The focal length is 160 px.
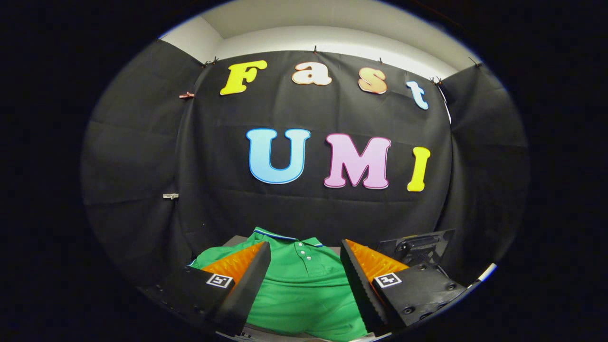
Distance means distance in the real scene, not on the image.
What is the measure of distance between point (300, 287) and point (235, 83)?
103.7cm

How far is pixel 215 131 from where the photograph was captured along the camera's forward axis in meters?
0.703

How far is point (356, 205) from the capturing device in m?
0.783

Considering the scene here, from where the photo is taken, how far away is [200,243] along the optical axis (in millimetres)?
738

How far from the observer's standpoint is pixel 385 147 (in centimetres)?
75.9

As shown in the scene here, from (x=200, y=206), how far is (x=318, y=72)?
1119 millimetres

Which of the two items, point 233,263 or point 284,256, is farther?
point 284,256

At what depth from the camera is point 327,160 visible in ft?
2.473

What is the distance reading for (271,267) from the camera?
0.617 ft

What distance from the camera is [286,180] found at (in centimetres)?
75.2

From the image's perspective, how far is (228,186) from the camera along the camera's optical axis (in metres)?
0.738

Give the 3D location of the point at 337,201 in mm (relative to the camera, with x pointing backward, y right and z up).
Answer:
(-776, 156, -142)

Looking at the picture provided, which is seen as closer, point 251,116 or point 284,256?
point 284,256

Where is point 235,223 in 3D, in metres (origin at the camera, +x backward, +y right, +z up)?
(-0.762, -0.399, -0.292)

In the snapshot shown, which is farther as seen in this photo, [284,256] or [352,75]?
[352,75]

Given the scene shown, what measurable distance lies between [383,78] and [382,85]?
7.7 centimetres

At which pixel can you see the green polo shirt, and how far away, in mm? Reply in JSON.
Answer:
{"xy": [304, 285], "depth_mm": 149}

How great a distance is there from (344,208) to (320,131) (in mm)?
466
